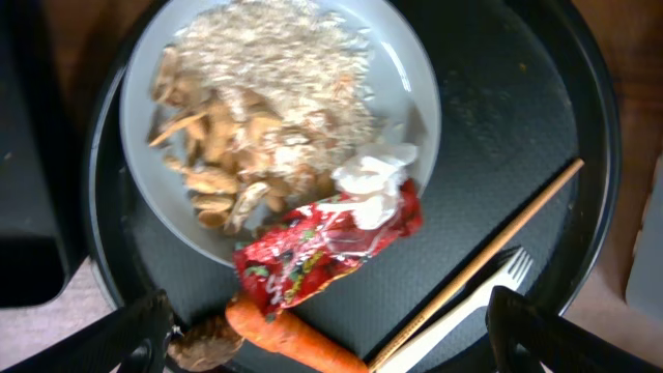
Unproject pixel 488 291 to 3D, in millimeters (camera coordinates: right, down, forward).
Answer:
(125, 83, 268)

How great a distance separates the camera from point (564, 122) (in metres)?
0.24

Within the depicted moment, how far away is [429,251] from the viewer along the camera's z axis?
0.855ft

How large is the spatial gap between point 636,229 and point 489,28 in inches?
8.64

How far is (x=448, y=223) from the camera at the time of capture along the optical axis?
0.836ft

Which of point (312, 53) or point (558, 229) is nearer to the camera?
point (312, 53)

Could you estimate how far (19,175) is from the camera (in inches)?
8.26

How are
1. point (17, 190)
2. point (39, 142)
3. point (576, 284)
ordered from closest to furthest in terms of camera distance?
point (39, 142)
point (17, 190)
point (576, 284)

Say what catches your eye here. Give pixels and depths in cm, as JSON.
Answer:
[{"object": "red wrapper", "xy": [332, 244], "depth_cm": 21.3}]

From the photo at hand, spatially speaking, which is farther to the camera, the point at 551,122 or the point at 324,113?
the point at 551,122

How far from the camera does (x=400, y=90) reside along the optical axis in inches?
8.52

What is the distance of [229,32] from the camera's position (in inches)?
7.42

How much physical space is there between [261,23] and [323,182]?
4.02 inches

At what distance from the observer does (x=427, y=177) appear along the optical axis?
0.717ft

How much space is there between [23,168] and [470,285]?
1.068ft

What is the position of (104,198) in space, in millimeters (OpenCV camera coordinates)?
(-142, 7, 208)

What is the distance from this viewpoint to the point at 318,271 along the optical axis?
216mm

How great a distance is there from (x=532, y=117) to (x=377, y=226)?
14.4cm
